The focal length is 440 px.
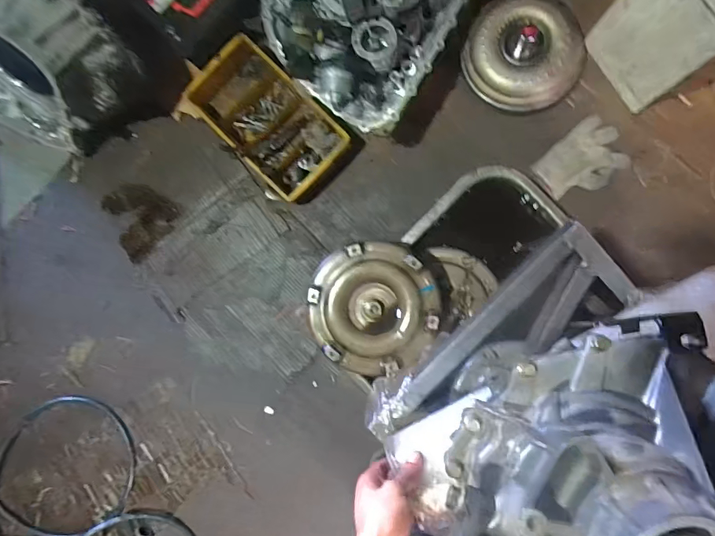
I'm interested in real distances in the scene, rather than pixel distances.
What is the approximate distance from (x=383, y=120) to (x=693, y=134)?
70.5 cm

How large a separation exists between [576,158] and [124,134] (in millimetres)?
1116

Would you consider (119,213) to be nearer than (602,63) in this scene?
No

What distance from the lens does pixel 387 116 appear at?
35.61 inches

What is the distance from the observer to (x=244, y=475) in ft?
3.640

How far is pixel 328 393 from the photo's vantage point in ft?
3.453

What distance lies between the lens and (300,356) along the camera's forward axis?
3.532ft

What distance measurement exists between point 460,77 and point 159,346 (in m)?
0.987

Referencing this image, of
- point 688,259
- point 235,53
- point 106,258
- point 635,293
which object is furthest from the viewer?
point 106,258

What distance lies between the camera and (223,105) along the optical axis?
1.151m

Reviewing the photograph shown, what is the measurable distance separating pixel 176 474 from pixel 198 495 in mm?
77

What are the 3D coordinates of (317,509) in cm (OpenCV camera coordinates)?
(-8.9, 56.1, 104.1)

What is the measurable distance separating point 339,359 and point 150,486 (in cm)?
70.1

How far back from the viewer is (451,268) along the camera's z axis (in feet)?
3.005

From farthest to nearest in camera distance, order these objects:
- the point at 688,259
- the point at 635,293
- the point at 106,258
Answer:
the point at 106,258 → the point at 688,259 → the point at 635,293

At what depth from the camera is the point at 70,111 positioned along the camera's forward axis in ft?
3.470

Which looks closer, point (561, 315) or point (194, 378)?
point (561, 315)

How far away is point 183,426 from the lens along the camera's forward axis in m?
1.149

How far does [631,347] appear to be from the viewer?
0.414m

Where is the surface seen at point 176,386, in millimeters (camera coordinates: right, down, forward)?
(-444, 295, 1143)

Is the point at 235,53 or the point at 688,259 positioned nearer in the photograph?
the point at 688,259

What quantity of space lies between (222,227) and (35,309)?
0.599 meters

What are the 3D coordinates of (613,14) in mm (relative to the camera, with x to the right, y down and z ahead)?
(528, -521, 871)
